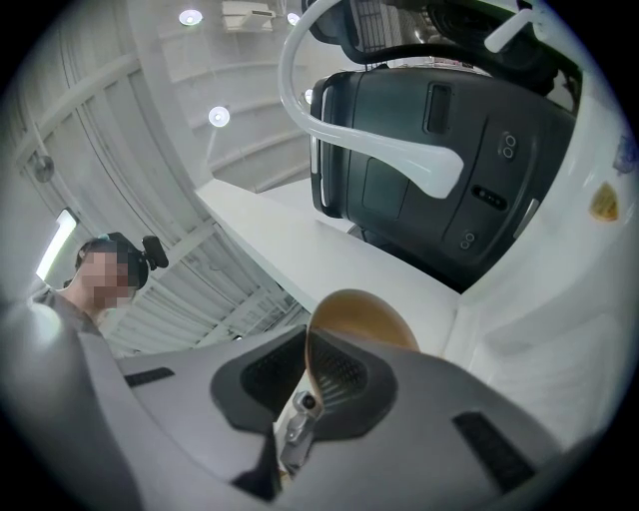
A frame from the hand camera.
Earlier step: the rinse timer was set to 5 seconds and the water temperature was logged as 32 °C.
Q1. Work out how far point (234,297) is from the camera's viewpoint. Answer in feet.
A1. The depth is 9 feet.

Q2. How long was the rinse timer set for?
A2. The rinse timer was set to 5 seconds.

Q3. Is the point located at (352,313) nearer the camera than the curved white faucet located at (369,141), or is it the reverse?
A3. It's the curved white faucet.

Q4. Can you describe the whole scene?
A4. A grey gripper with dark pads fills the bottom of a fisheye view, with a rounded tan object between the pads. A curved white faucet and a large black object are above it, next to smooth white surfaces. On the left, a person with a blurred face wears something dark on their head beneath a pale ceiling with bright lights.

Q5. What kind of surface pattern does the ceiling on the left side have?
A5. The ceiling has long, ridged panels running across it.

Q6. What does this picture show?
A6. It shows a fisheye view from a gripper near a curved white faucet, with a rounded tan object between its dark pads and a person in the background.

